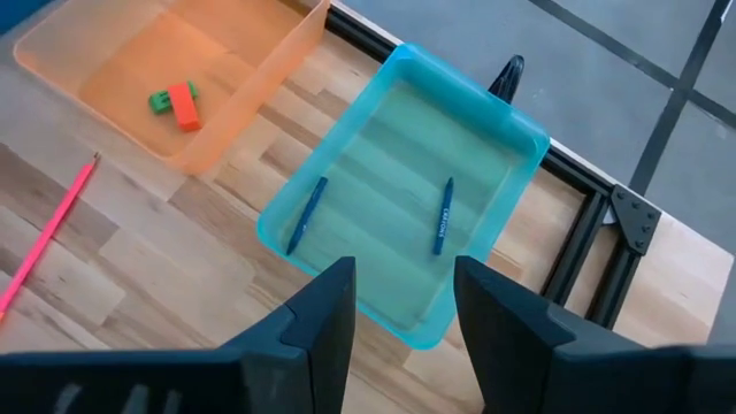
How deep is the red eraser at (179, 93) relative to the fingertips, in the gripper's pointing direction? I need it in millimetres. 314 millimetres
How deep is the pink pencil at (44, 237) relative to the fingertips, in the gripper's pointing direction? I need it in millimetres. 221 millimetres
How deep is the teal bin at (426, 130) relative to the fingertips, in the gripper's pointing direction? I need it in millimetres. 346 millimetres
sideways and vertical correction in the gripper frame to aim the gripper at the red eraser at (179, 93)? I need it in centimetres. Left 22.0 centimetres and up 3.1 centimetres
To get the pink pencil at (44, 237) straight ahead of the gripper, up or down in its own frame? Down
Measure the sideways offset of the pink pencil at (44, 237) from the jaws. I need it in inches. Left 12.9 inches
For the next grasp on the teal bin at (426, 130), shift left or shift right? Right
